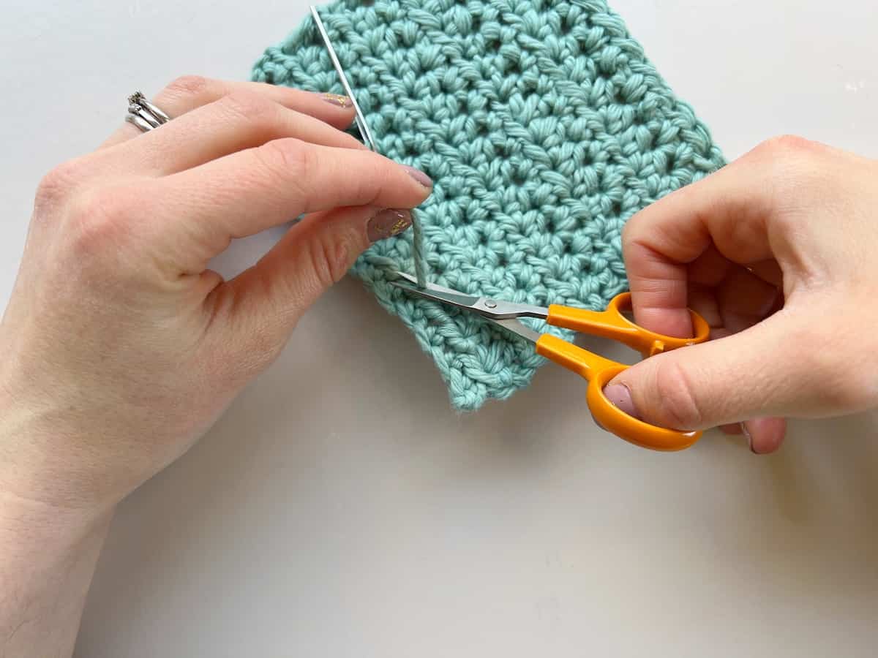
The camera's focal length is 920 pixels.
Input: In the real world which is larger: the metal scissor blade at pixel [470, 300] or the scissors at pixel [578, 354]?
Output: scissors
